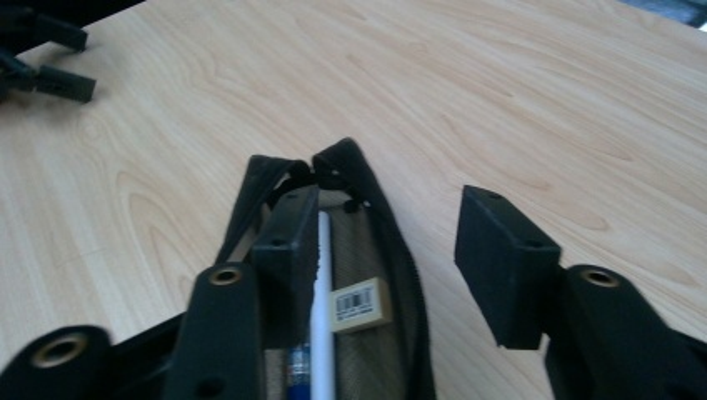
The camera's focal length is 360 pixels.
If I'm looking through this camera, how far away is the point at (497, 147)? -> About 271 mm from the camera.
Depth reading at the point at (587, 312)? -> Its depth is about 60 mm.
Is the point at (396, 82) or is the point at (494, 227) the farther one from the camera? -> The point at (396, 82) is more distant.
Give the depth of the point at (322, 72) relative to the camera. -> The camera is 336 mm from the point at (322, 72).
What's the length of the vector from the point at (160, 304) to the point at (175, 235)? -> Roughly 48 mm.
In this picture, how far from the camera is the point at (160, 304)? -> Close to 221 mm.
Estimate depth: the point at (175, 235). -> Somewhere near 248 mm.
